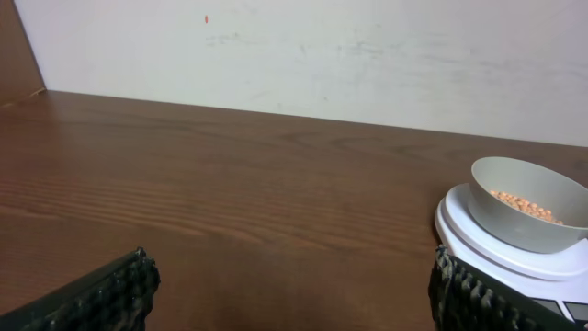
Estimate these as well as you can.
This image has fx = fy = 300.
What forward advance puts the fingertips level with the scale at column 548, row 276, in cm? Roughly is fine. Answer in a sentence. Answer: The axial distance from the jaws to the scale at column 548, row 276 is 13 centimeters.
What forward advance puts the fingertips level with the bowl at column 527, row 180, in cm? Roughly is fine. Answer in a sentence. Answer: The axial distance from the jaws to the bowl at column 527, row 180 is 23 centimeters.
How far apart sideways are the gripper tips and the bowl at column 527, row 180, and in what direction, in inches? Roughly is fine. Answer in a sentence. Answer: The sideways correction needed to align the end effector with the bowl at column 527, row 180 is 11 inches right.
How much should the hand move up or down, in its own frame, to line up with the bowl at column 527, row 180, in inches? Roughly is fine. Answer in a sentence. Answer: The gripper's vertical error to the bowl at column 527, row 180, expressed in its own frame, is 4 inches down.
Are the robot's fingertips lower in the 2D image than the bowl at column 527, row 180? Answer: Yes.
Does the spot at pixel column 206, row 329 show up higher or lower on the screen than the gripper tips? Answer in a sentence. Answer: The spot at pixel column 206, row 329 is lower in the picture.
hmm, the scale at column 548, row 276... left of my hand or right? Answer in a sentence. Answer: Relative to the gripper, the scale at column 548, row 276 is on the right.
